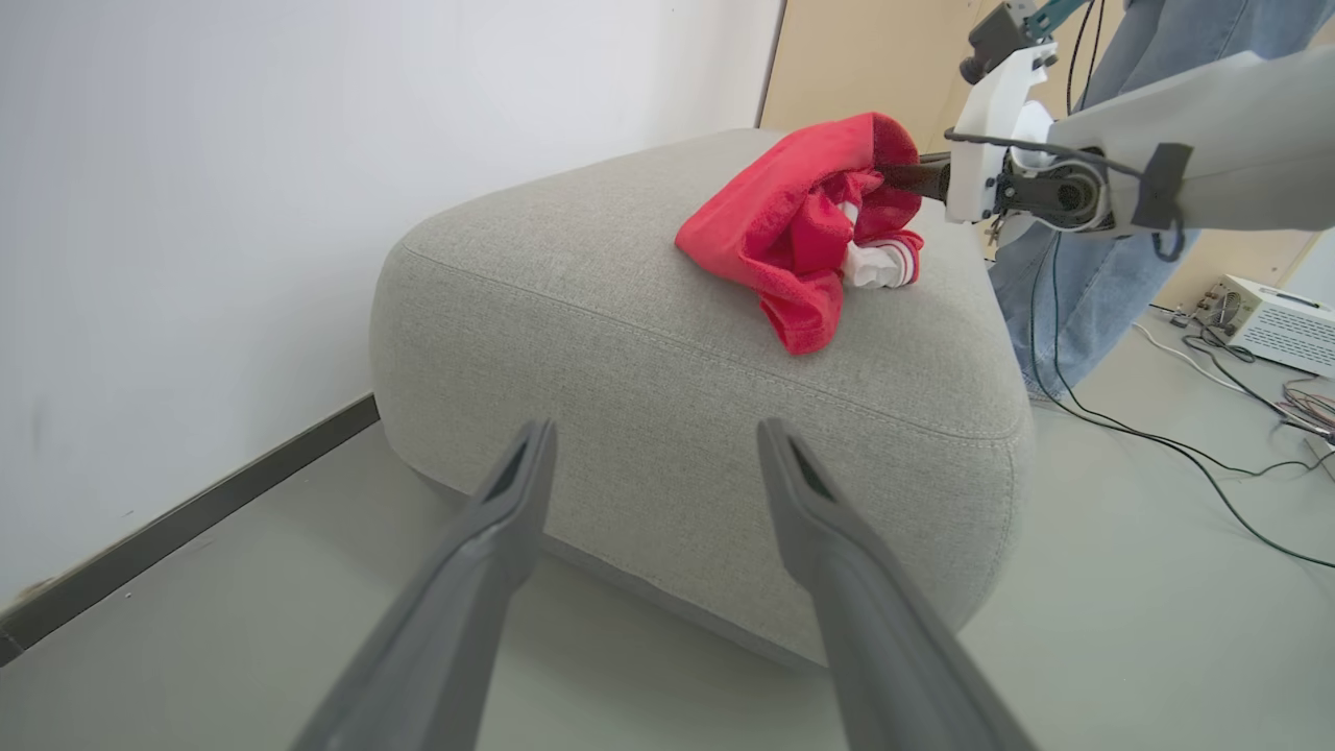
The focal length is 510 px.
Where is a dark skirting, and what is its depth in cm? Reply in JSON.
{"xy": [189, 522], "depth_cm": 54.4}
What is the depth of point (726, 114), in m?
1.531
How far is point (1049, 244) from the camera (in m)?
0.958
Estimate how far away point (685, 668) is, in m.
0.521
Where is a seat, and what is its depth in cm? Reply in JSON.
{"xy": [678, 344], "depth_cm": 35.9}
